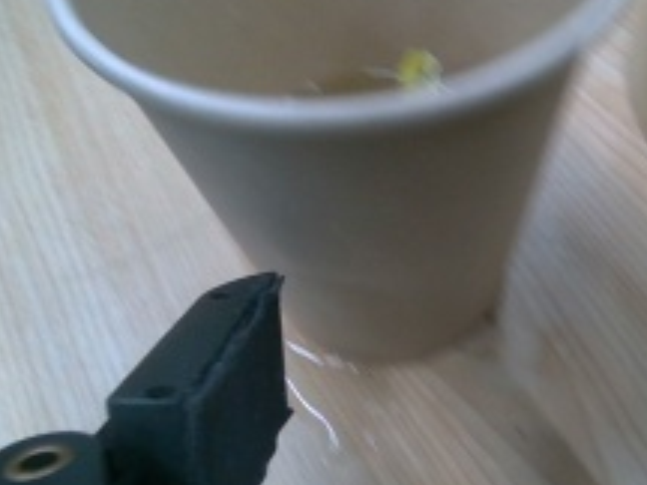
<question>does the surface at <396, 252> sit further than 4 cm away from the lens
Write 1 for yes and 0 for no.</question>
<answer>1</answer>
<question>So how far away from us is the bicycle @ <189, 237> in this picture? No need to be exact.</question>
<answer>There isn't a bicycle in this view.</answer>
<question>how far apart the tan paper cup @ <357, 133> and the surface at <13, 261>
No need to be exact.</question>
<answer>13 cm</answer>
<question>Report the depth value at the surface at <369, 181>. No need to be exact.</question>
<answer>7 cm</answer>
